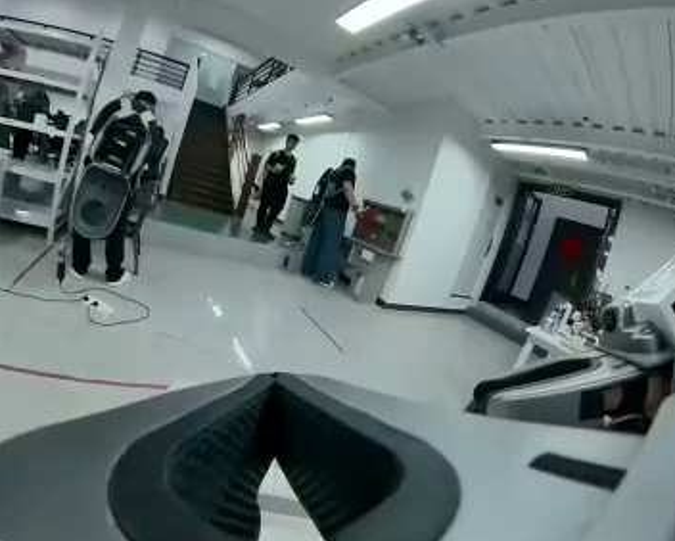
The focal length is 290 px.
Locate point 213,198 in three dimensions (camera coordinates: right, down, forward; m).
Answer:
(-2.217, -1.298, 4.754)

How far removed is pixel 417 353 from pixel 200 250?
2.674 m

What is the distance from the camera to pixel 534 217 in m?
5.343

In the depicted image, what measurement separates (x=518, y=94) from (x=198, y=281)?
3.926 meters

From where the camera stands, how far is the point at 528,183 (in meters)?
4.926

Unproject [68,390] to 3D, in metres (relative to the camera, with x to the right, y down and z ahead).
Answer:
(-1.101, 0.563, 0.860)

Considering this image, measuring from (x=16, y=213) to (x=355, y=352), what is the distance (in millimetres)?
3314

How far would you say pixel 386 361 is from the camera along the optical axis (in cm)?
245.3

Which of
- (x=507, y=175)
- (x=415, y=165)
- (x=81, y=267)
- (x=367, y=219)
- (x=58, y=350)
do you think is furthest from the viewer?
(x=507, y=175)

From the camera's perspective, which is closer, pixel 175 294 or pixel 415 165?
pixel 175 294

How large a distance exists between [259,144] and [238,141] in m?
0.466

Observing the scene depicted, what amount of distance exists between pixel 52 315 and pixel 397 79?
4.118m

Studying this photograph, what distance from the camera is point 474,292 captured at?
5.309 metres

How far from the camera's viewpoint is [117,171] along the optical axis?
1347mm

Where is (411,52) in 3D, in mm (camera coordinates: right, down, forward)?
(806, -2042, 2349)

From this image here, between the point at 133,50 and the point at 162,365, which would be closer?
the point at 162,365

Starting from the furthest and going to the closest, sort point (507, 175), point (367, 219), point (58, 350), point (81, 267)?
point (507, 175), point (367, 219), point (81, 267), point (58, 350)

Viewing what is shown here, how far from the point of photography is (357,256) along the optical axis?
3.976 metres

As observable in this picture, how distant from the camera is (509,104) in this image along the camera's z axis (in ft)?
9.877

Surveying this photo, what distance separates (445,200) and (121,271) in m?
3.865

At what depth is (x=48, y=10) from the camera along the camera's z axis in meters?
2.916

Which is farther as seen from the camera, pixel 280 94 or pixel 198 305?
pixel 280 94

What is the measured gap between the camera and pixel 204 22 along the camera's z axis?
2203 mm
